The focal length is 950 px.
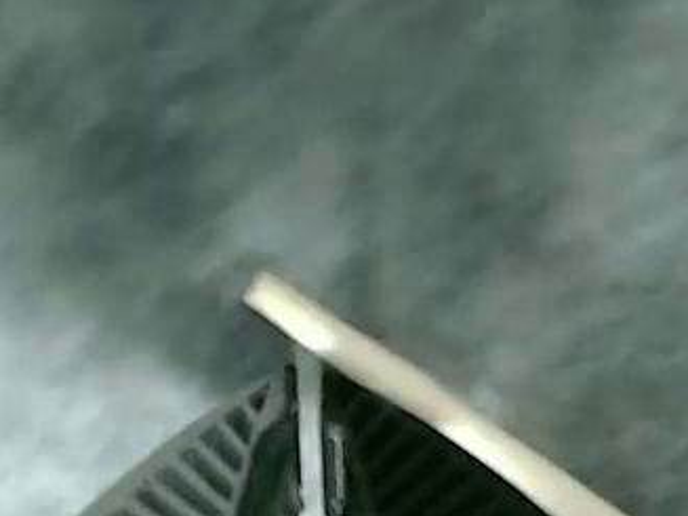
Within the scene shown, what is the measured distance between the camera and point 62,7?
0.314ft

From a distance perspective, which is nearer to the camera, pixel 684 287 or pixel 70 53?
pixel 70 53

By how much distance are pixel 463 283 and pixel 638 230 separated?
22 millimetres

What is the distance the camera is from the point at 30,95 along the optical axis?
0.328 ft

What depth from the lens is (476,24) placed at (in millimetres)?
100

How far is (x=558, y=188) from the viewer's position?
0.111 m

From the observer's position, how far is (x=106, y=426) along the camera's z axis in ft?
0.407

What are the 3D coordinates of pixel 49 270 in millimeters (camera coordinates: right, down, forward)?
(-34, 2, 111)

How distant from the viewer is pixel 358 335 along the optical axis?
0.385 ft

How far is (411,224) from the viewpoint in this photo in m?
0.112

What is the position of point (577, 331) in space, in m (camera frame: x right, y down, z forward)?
(0.031, 0.010, 0.122)

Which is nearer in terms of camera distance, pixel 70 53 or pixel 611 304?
pixel 70 53

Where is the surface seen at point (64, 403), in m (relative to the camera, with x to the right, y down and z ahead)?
(-0.035, 0.018, 0.122)

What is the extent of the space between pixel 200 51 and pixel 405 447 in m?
0.050

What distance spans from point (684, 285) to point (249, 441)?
0.058 m

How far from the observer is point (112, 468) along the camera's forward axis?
0.421 feet

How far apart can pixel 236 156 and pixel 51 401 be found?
0.136ft

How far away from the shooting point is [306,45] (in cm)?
9.9

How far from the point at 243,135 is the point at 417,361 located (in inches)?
1.51

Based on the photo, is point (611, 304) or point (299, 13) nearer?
point (299, 13)

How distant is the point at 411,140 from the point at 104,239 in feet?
0.120
